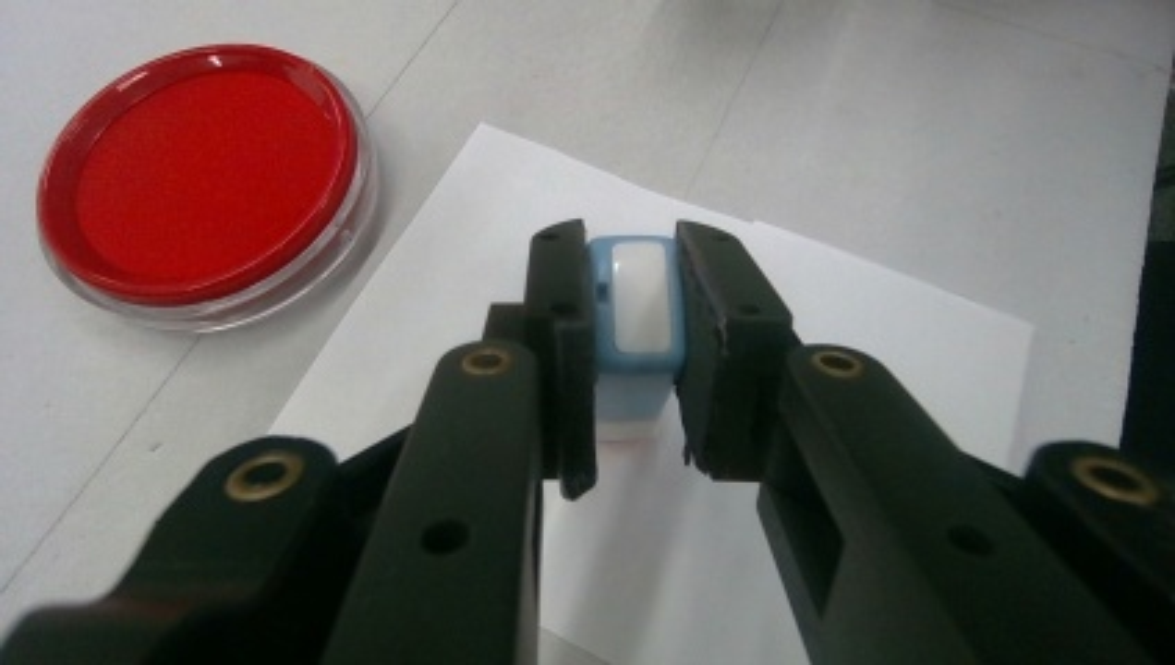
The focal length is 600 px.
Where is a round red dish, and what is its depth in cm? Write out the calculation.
Position in the image: (198, 175)
Endpoints: (48, 250), (345, 102)
Size in the image = √((345 − 48)² + (250 − 102)²) = 332 px
Physical size ≈ 7.5 cm
Depth = focal length × physical size ÷ size in the image = 600 × 7.5 ÷ 332 = 13.6 cm
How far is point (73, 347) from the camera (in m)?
0.144
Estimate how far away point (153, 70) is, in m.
0.155
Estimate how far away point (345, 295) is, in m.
0.148
